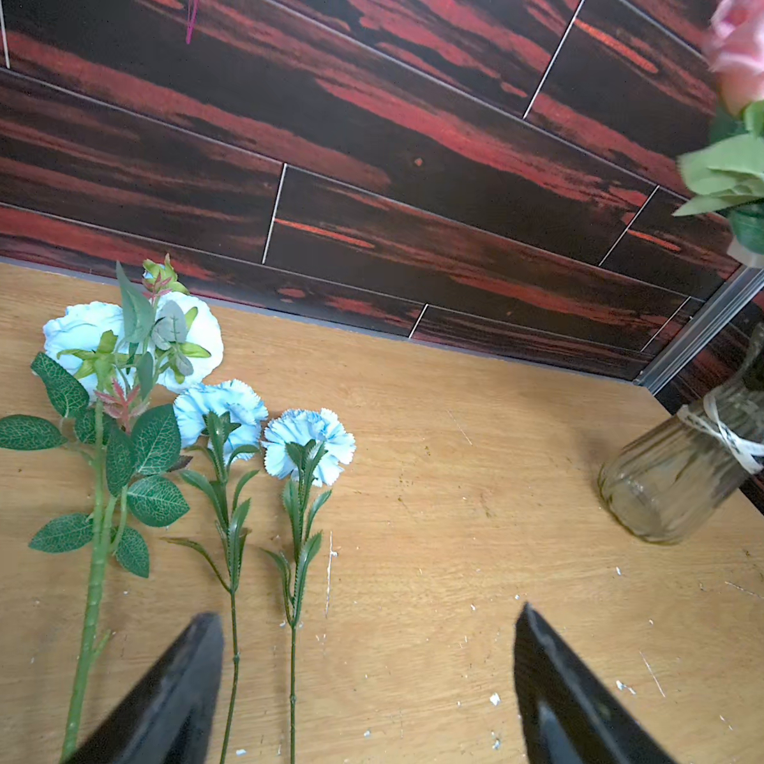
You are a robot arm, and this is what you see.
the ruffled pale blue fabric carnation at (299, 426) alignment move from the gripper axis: left by 4.6 centimeters and down by 8.8 centimeters
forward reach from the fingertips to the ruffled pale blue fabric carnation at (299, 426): 22.2 centimeters
